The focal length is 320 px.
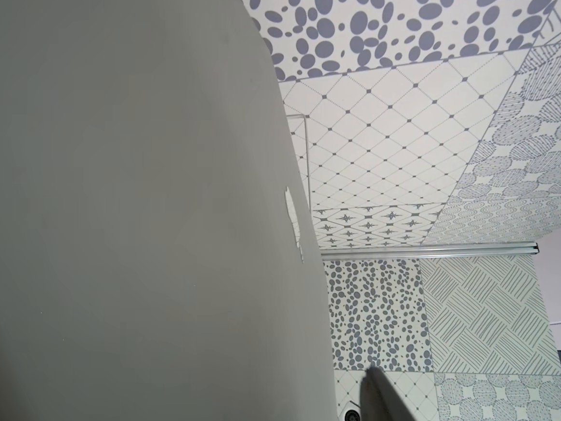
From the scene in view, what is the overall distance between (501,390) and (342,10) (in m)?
1.03

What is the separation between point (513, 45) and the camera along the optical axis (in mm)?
321

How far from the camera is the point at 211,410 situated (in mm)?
79

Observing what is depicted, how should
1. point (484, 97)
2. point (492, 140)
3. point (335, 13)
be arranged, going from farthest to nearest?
1. point (492, 140)
2. point (484, 97)
3. point (335, 13)

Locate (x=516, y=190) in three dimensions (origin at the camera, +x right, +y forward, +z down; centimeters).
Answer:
(47.6, 62.3, -3.7)

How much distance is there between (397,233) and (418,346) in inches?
13.18

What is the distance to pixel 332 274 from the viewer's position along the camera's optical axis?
1112 millimetres

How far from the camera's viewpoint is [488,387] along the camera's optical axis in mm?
885

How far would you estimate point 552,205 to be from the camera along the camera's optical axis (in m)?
0.69

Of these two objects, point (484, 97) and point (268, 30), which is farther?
point (484, 97)

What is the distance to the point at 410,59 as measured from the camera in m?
0.35

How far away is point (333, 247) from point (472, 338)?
0.48 metres

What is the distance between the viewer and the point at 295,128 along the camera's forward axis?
0.47 m

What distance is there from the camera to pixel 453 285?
3.274 feet

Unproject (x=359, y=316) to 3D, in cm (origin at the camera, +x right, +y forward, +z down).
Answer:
(25.9, 104.2, 32.0)

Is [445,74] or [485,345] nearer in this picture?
[445,74]

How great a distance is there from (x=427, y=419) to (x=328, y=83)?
0.94m

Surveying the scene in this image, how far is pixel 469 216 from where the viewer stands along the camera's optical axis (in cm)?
76.2

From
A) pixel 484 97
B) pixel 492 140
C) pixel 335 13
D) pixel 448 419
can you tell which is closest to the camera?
pixel 335 13

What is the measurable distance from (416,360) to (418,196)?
0.54m

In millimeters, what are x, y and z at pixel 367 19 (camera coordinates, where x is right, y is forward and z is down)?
(85, 306, -173)

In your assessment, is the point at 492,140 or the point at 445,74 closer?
the point at 445,74

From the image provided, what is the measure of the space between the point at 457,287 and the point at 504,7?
0.89 m
